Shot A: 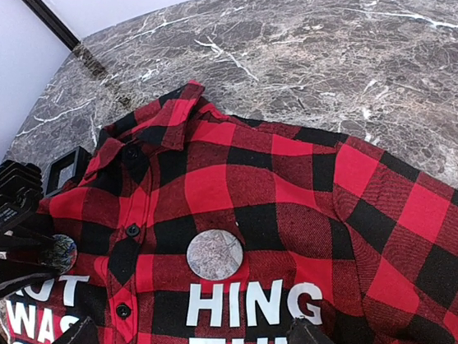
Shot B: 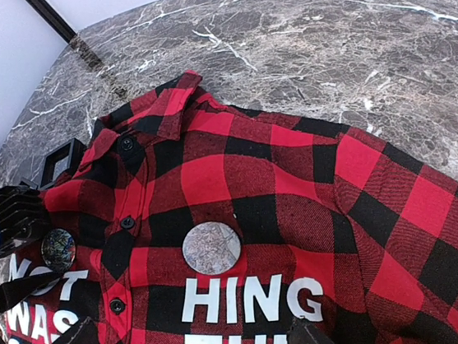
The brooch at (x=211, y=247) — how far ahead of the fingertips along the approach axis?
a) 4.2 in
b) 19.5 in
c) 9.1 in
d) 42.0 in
a) 4.2 in

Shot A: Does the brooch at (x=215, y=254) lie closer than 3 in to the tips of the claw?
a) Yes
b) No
b) No

